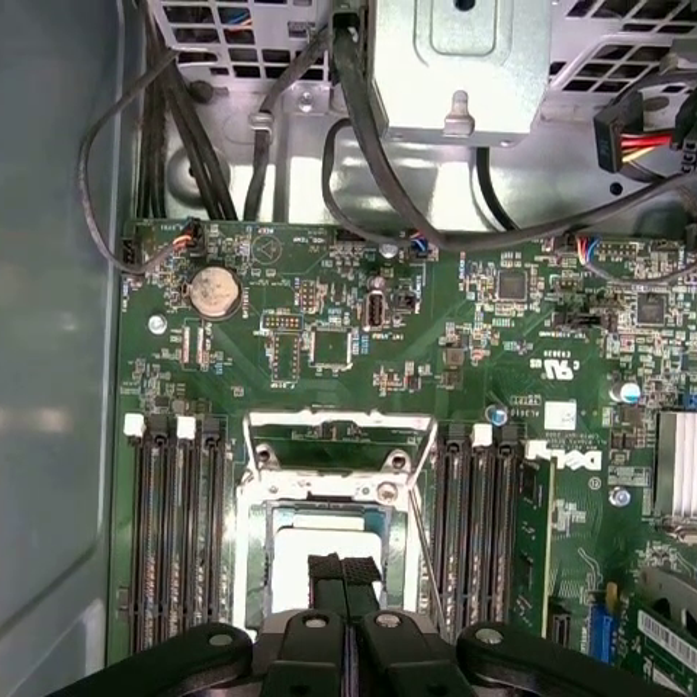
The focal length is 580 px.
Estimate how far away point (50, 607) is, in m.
0.19
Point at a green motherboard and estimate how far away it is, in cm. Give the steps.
Position in the image: (536, 371)
Opposite edges: (116, 441), (658, 444)
Apparent span = sqrt((658 - 116)^2 + (444 - 441)^2) = 542 px
True span ≈ 22.5 cm
Depth = focal length * true span / apparent span = 580 * 22.5 / 542 = 24.1 cm
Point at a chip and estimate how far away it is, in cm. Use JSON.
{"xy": [511, 282], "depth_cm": 23.7}
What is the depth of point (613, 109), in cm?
19.5
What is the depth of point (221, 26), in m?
0.21
